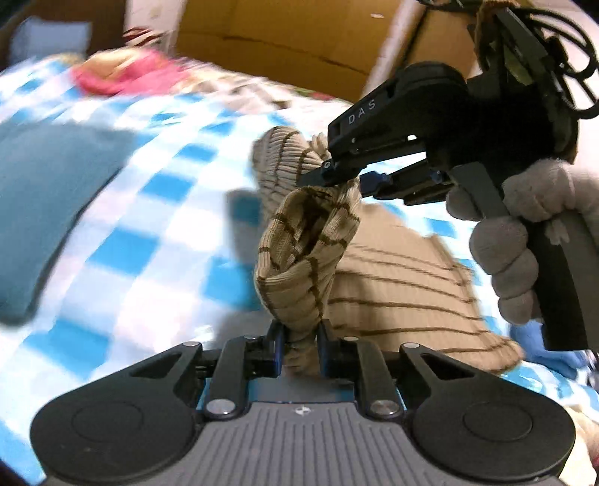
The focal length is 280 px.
<question>From the camera's point of view, is the spot at (x=112, y=277) more than 0.08 meters away?</question>
<answer>Yes</answer>
<question>From the camera's point of view, is the spot at (x=489, y=209) more than 0.04 meters away?</question>
<answer>Yes</answer>
<question>From the camera's point of view, is the spot at (x=161, y=63) more than 1.4 meters away?</question>
<answer>No</answer>
<question>From the camera's point of view, is the spot at (x=325, y=475) more than 0.02 meters away?</question>
<answer>Yes</answer>
<question>From the camera's point of view, is the spot at (x=196, y=85) more than 1 meter away?</question>
<answer>No</answer>
<question>From the camera's point of view, is the spot at (x=367, y=397) more than 0.1 meters away?</question>
<answer>No</answer>
